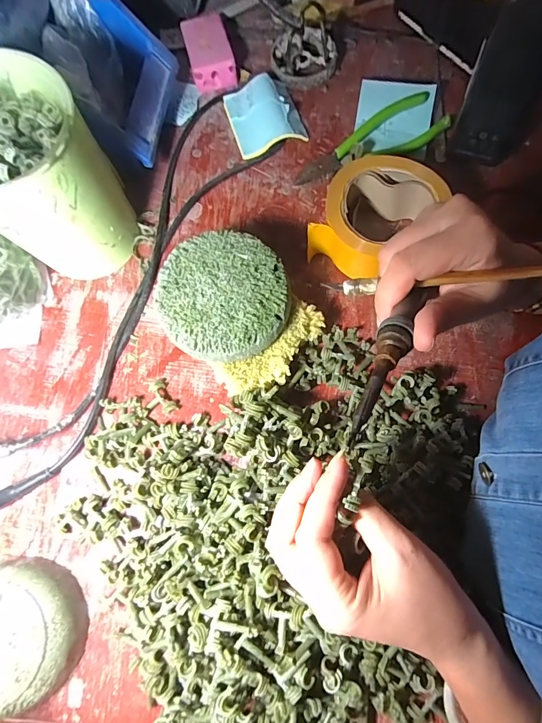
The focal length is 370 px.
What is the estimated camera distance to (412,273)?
21.3cm

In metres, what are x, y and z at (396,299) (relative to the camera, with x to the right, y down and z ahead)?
(0.079, -0.036, 0.223)

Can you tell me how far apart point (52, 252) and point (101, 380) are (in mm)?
118

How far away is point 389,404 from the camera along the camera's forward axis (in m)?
0.292

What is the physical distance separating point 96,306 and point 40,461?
150 millimetres

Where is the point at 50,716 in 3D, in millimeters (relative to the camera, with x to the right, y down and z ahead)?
(-170, 280, 274)

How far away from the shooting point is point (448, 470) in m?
0.264

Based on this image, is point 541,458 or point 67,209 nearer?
point 541,458

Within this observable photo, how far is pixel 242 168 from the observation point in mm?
410

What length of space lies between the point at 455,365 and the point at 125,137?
1.193ft

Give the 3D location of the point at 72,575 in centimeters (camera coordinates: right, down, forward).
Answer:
(-16.1, 18.0, 30.4)

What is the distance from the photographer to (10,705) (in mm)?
252

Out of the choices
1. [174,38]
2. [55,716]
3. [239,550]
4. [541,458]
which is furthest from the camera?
[174,38]

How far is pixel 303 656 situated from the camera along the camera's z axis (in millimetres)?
224

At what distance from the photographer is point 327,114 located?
426 mm

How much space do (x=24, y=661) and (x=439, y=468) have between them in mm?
336

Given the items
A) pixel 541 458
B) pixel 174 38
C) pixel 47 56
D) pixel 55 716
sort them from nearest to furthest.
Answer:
pixel 541 458
pixel 55 716
pixel 47 56
pixel 174 38

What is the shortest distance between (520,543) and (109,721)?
13.09 inches

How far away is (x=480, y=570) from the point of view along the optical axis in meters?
0.227

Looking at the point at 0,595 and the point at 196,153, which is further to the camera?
the point at 196,153

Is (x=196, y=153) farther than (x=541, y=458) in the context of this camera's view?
Yes

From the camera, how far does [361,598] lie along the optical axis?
0.559ft

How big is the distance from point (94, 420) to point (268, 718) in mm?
269
